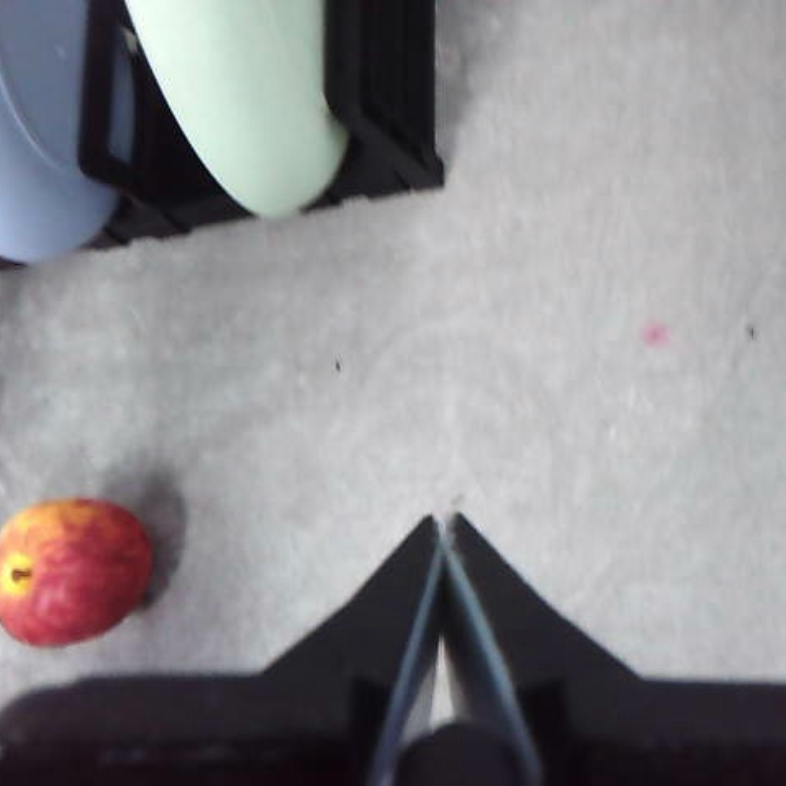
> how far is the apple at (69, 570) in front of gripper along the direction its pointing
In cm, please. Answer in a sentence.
The approach-axis offset between the TCP and the apple at (69, 570) is 19.3 centimeters.
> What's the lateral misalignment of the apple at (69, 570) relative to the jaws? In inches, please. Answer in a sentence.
The TCP must translate sideways to align with the apple at (69, 570), by 7.3 inches left.
